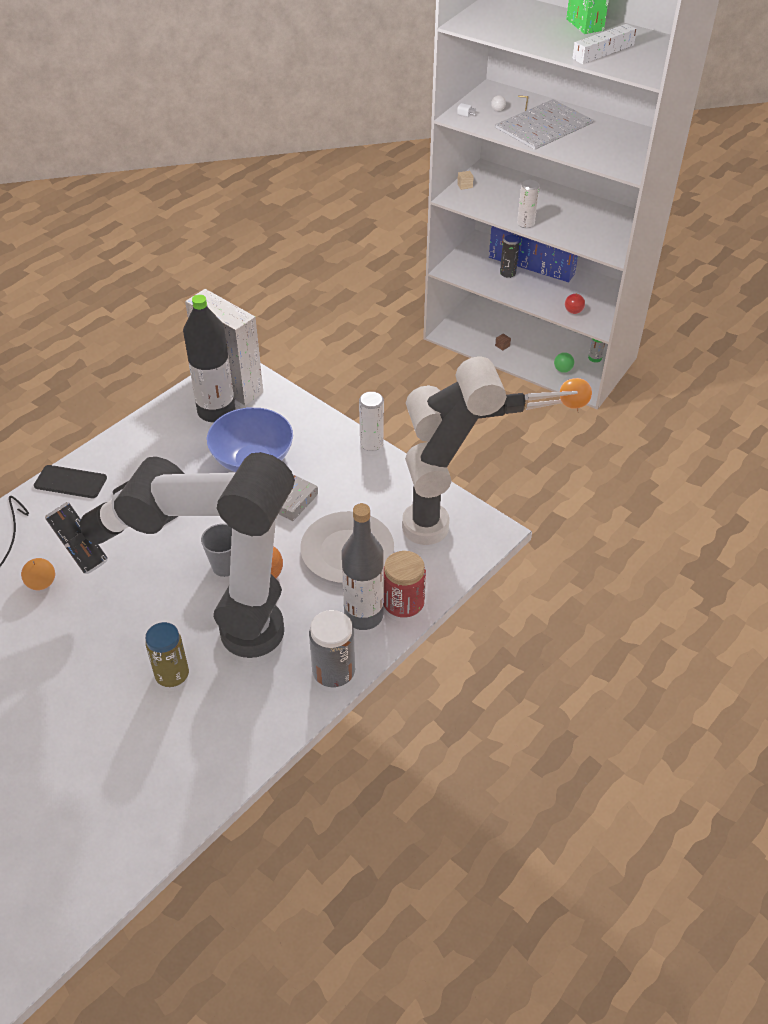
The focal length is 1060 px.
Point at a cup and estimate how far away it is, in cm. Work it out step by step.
Location: (218, 548)
Endpoints: (216, 524), (216, 574)
Size in the image = 574 − 524 = 50 px
Physical size ≈ 9.9 cm
Depth = focal length × physical size / size in the image = 1060 × 9.9 / 50 = 209.9 cm
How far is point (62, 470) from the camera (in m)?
2.29
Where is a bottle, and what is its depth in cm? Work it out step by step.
Location: (208, 362)
Endpoints: (188, 361), (227, 354)
Size in the image = √((227 − 188)² + (361 − 354)²) = 40 px
Physical size ≈ 8.6 cm
Depth = focal length × physical size / size in the image = 1060 × 8.6 / 40 = 227.9 cm
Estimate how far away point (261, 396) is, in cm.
246.8
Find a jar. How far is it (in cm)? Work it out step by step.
Location: (166, 654)
Endpoints: (150, 659), (183, 649)
Size in the image = √((183 − 150)² + (659 − 649)²) = 34 px
Physical size ≈ 5.9 cm
Depth = focal length × physical size / size in the image = 1060 × 5.9 / 34 = 183.9 cm
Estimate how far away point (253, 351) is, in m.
2.37
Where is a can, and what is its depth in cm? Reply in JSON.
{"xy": [69, 530], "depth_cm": 196.4}
